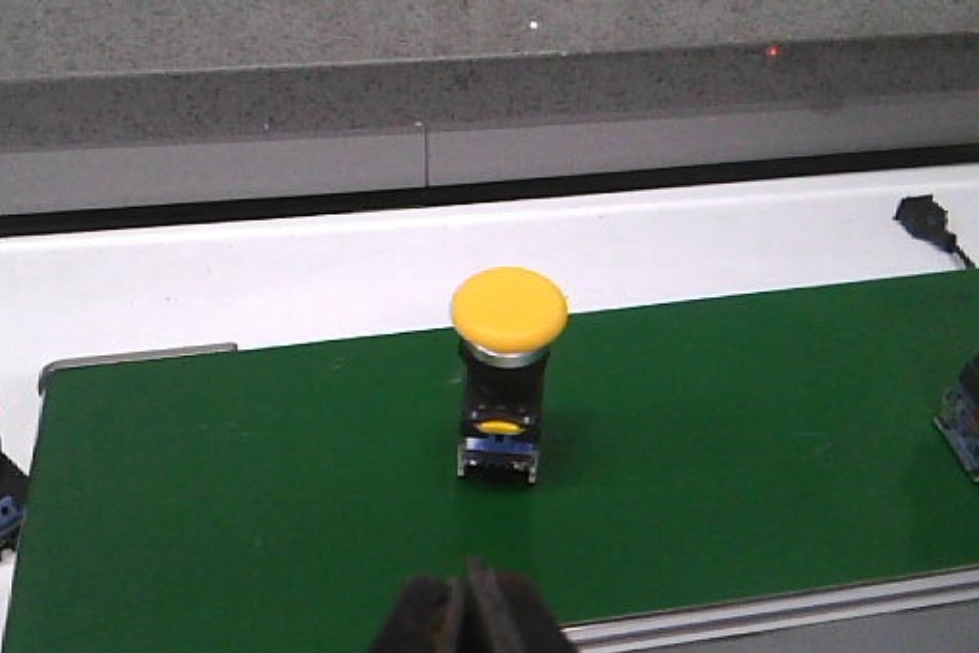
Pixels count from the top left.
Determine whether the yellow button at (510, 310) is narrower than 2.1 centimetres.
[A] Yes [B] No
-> B
